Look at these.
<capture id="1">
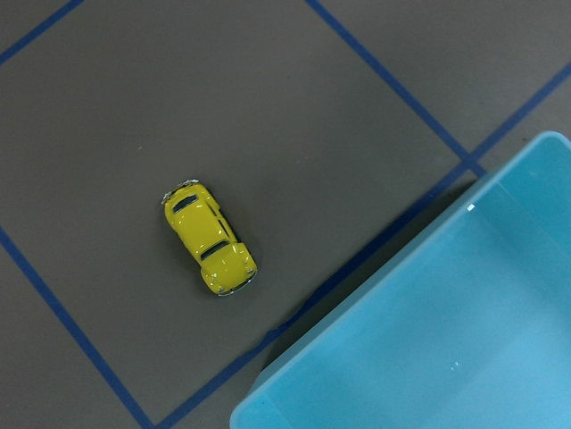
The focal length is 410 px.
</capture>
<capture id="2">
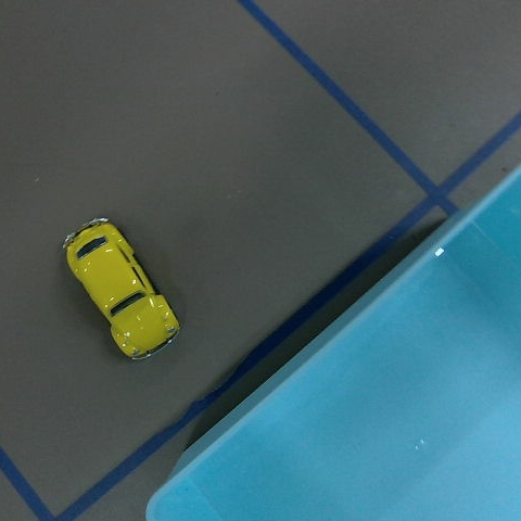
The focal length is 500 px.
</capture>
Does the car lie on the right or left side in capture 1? left
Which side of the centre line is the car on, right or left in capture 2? left
